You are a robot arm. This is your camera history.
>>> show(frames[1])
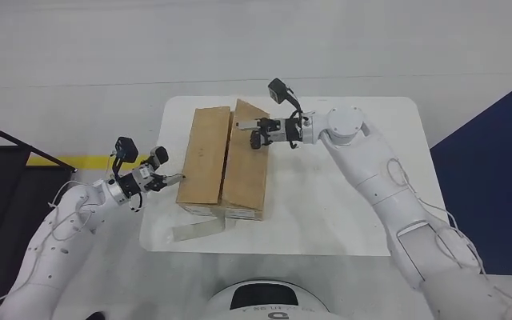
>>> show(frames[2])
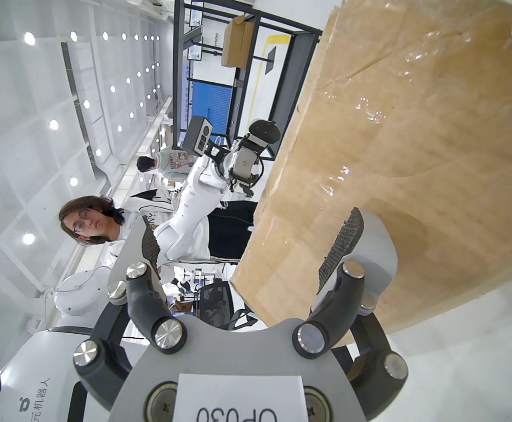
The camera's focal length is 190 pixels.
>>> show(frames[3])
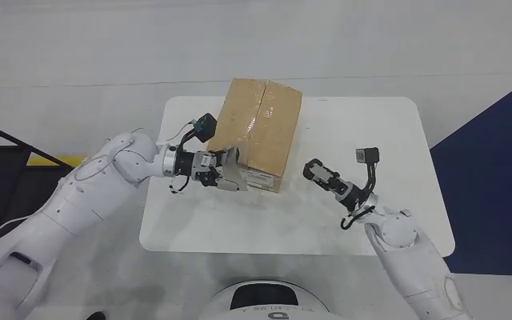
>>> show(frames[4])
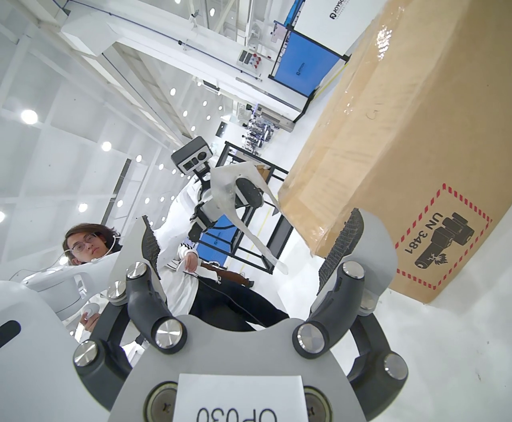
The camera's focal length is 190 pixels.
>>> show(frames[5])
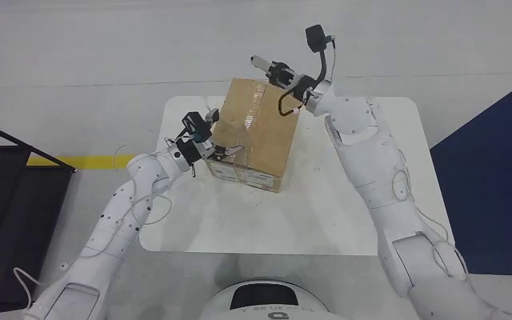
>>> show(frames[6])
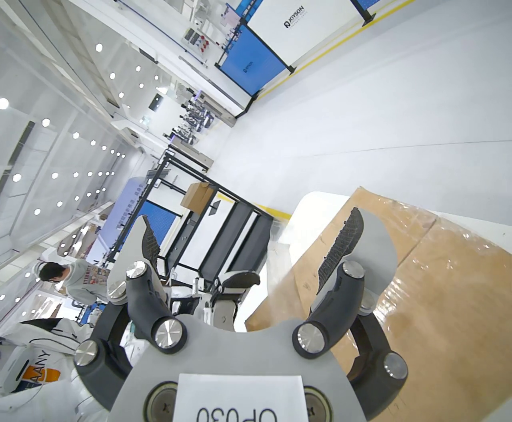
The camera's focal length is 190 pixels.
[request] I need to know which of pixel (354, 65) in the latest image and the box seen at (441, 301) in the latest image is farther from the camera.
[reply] Pixel (354, 65) in the latest image is farther.
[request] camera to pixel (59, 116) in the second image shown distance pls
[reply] It's about 338 cm away.
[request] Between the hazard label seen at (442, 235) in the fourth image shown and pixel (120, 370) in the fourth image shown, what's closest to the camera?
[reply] It looks like pixel (120, 370) in the fourth image shown is nearer.
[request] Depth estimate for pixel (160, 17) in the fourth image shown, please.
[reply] Estimated at 322 cm.
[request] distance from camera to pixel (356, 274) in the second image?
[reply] Somewhere near 7 cm.
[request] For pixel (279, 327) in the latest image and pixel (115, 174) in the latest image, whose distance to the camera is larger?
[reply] The more distant is pixel (115, 174) in the latest image.
